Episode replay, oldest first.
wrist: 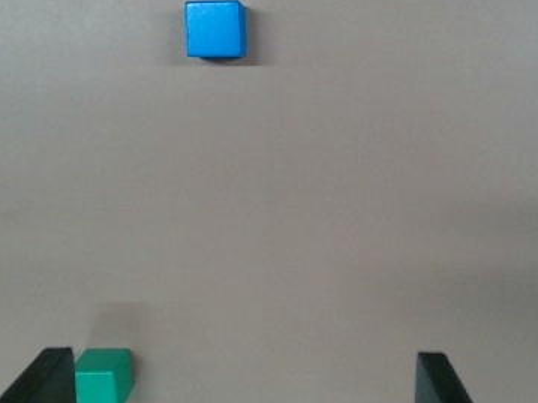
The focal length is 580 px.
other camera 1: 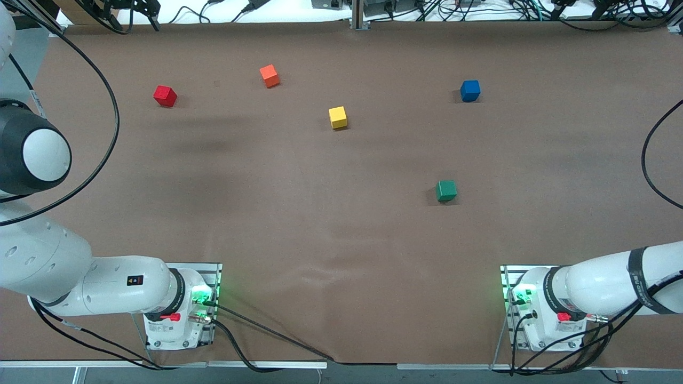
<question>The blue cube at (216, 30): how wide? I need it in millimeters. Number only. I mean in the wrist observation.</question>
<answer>56</answer>
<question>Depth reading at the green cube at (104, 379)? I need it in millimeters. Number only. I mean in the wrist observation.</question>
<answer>578</answer>
